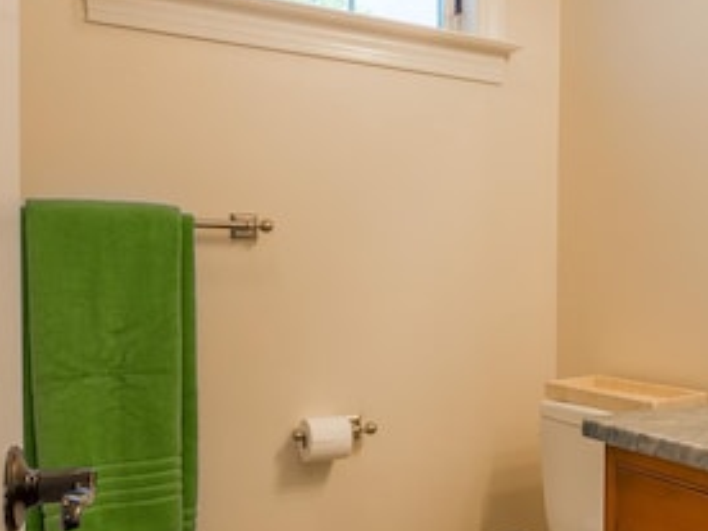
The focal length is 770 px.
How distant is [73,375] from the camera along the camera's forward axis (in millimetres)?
1695

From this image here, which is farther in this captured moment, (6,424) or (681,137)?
(681,137)

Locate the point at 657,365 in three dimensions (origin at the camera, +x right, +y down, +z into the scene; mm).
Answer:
(734, 242, 1741)

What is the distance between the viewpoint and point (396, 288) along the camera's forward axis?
202cm

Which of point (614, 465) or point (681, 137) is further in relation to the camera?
point (681, 137)

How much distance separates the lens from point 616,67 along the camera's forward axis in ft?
6.38

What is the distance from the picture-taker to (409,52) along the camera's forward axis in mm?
2023

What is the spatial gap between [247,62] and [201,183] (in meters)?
0.30

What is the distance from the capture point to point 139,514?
1.71m

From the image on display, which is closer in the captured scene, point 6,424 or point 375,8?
point 6,424

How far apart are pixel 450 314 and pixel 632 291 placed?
0.50 metres

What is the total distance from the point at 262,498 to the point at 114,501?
13.5 inches

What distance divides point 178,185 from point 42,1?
17.1 inches

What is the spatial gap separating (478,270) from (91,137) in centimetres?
96

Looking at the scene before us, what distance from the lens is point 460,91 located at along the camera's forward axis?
209 centimetres

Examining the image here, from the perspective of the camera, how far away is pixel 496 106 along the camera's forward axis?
6.98 ft

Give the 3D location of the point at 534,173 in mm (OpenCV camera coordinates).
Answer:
(525, -266, 2168)

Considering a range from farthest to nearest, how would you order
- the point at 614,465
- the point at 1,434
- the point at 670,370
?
the point at 670,370
the point at 614,465
the point at 1,434

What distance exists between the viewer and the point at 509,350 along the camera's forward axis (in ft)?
7.00

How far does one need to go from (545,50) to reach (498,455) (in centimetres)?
117

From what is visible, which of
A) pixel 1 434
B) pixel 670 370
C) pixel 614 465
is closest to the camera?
pixel 1 434

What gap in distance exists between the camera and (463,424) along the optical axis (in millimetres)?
2080

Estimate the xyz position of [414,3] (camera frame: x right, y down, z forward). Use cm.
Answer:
(18, -72, 218)
